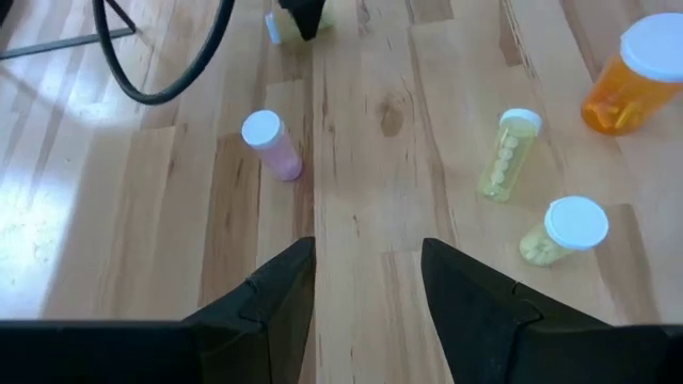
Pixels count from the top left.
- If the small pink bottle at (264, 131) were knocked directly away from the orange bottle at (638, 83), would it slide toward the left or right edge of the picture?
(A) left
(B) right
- (A) left
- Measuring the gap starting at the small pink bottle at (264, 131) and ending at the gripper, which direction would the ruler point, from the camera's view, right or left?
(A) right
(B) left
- (A) right
